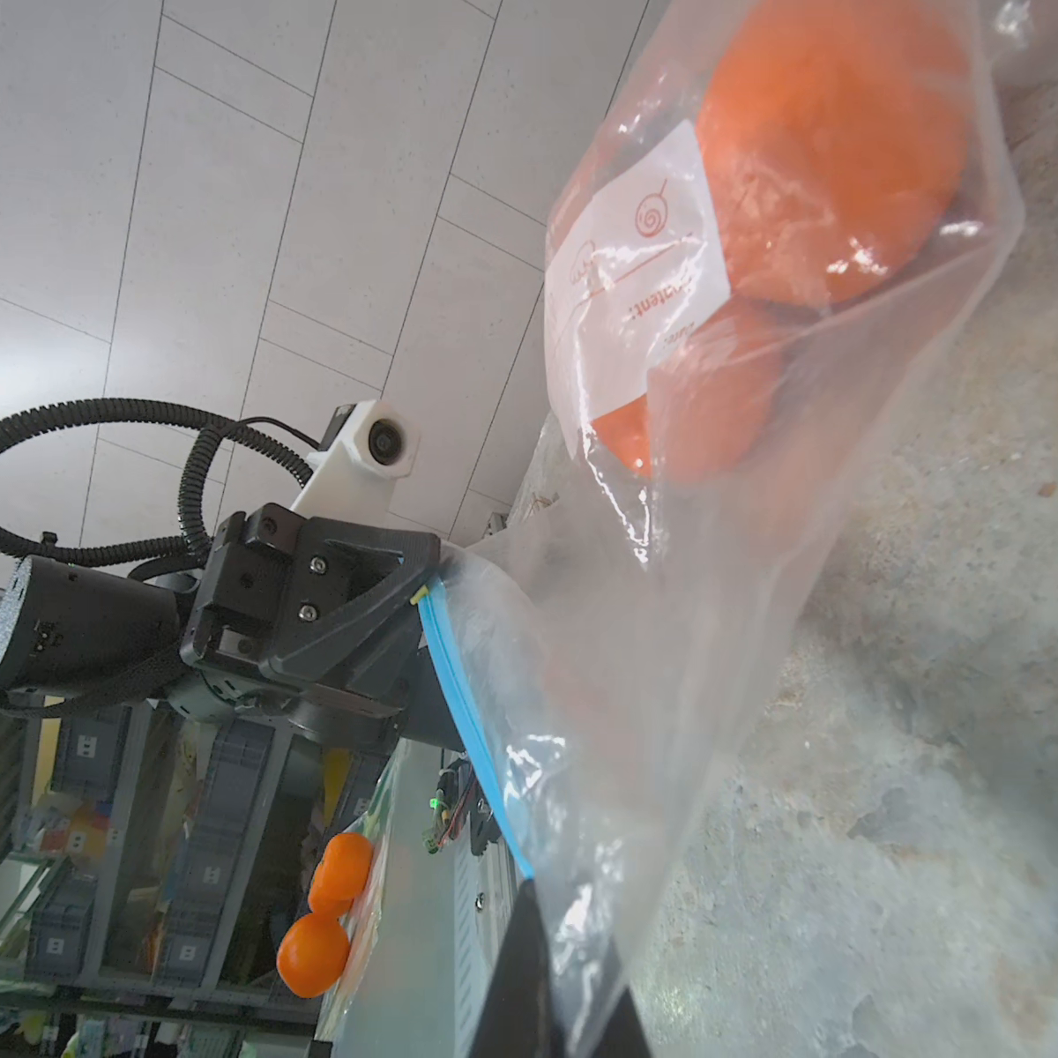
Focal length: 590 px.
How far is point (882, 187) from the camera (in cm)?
16.5
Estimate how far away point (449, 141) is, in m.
0.578
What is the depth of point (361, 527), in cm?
26.4
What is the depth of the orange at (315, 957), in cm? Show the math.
Real span ≈ 7.7 cm
Edges: (288, 930), (338, 980)
Span in the image = √((338 − 288)² + (980 − 930)²) = 71 px
Distance = focal length × real span ÷ span in the image = 590 × 7.7 ÷ 71 = 64.0 cm
